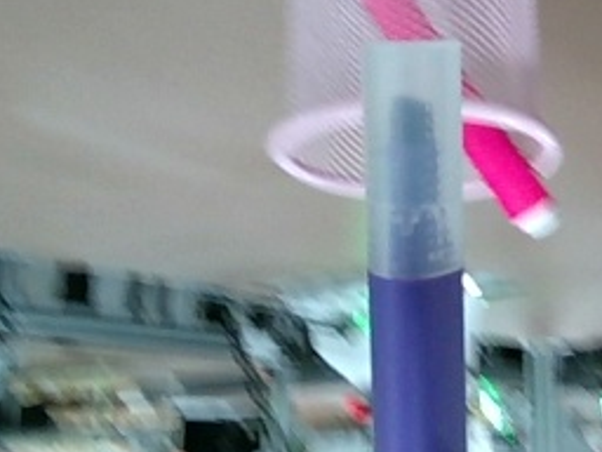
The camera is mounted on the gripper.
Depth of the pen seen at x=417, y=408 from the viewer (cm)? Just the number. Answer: 13.5
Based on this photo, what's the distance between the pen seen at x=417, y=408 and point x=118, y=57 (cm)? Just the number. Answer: 34.5
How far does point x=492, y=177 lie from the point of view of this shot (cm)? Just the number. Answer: 27.0
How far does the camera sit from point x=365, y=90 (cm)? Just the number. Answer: 13.5
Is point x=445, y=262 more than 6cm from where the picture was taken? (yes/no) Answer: yes
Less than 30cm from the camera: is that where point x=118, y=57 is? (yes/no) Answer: no
